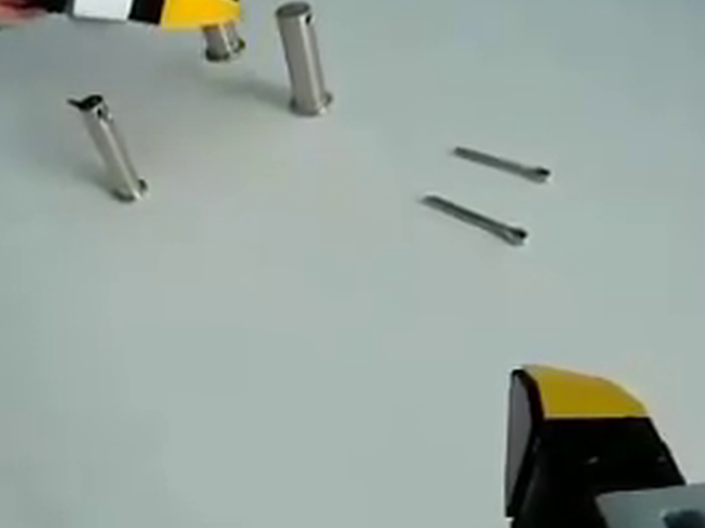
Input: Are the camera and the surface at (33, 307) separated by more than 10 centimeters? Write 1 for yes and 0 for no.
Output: 1
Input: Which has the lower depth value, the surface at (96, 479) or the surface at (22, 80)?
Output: the surface at (96, 479)
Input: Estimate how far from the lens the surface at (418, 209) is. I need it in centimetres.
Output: 26.5 centimeters
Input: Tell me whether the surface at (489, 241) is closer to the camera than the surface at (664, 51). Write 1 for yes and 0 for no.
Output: 1
